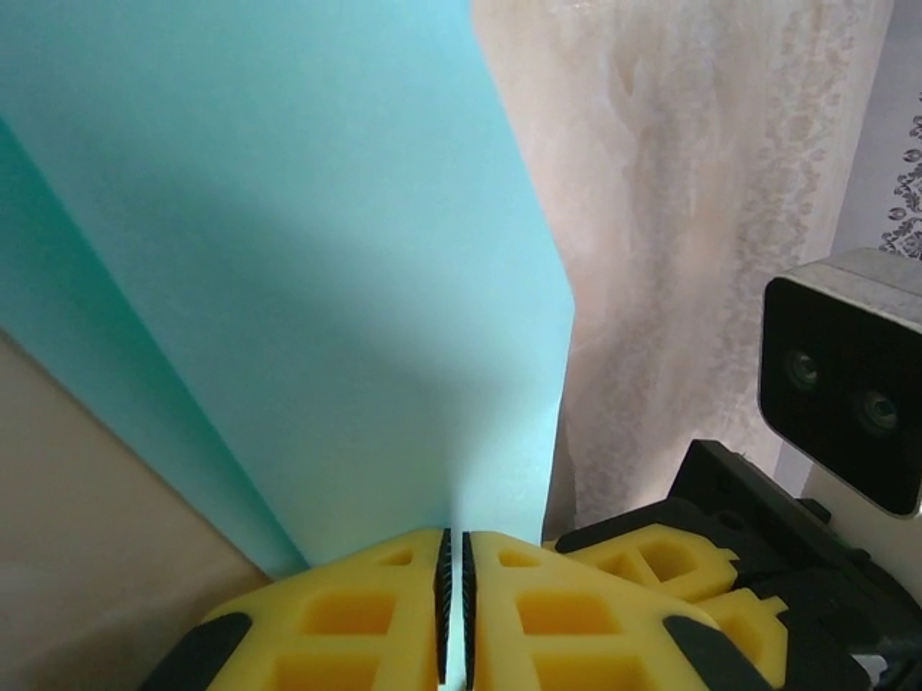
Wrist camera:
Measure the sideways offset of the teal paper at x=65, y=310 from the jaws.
Left by 0.036 m.
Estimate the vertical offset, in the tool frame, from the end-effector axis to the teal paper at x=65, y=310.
Up by 0.053 m.
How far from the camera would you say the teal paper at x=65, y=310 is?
0.052 m.
